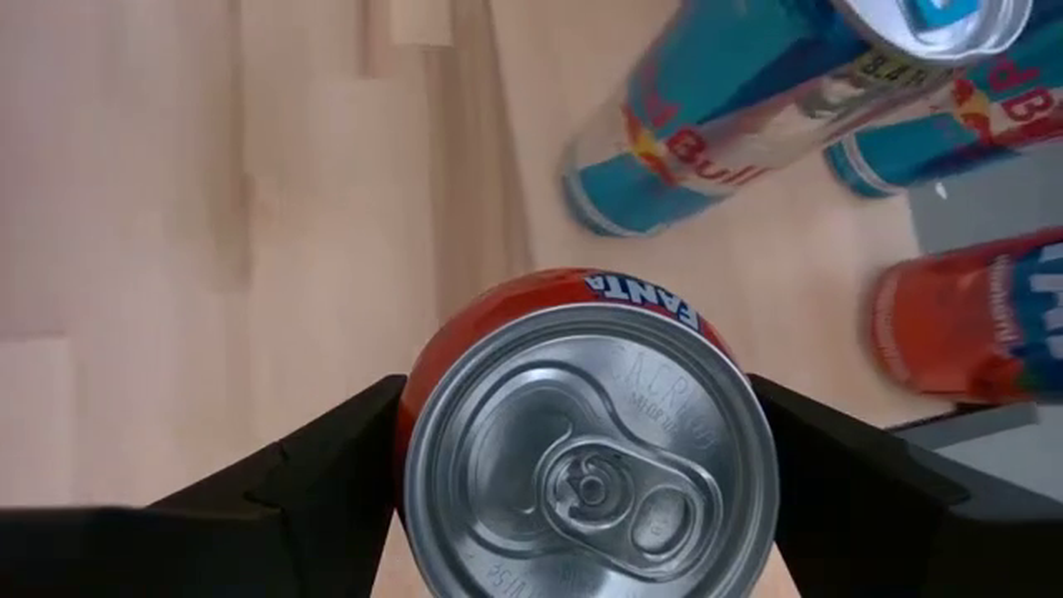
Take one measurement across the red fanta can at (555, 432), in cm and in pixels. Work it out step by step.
Actual size ≈ 5.7 cm
Opposite edges: (397, 432), (771, 432)
Apparent size = 771 - 397 = 374 px
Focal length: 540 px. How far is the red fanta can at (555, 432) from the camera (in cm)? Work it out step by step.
Distance from the camera = focal length × actual size / apparent size = 540 × 5.7 / 374 = 8.2 cm
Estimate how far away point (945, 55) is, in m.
0.10
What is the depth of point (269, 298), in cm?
32.3
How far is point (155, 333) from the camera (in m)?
0.31
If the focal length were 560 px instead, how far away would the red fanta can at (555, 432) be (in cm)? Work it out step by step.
Distance from the camera = focal length × actual size / apparent size = 560 × 5.7 / 374 = 8.5 cm
